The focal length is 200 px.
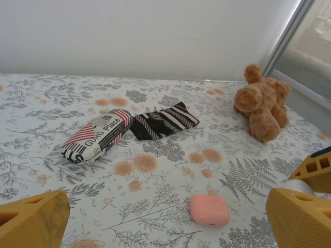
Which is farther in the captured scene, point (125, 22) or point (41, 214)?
point (125, 22)

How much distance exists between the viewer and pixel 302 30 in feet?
2.59

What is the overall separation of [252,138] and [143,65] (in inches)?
15.85

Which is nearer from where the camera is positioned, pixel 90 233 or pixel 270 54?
pixel 90 233

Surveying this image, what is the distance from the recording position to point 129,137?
410 mm

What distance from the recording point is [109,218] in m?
0.28

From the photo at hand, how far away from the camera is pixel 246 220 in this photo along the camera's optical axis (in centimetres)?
32.2

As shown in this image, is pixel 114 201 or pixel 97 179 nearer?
pixel 114 201

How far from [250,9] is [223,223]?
699 millimetres

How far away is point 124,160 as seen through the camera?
1.184 ft

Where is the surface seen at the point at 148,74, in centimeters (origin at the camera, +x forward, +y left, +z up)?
(69.9, 5.2, 17.2)

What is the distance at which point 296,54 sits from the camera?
819 millimetres

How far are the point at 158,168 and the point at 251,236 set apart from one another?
0.18 metres

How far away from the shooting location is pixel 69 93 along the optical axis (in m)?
0.48

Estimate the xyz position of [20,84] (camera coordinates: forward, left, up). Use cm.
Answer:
(46.1, 32.8, 9.2)

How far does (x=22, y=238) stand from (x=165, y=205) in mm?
264

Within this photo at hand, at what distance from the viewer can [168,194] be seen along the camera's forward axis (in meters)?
0.33
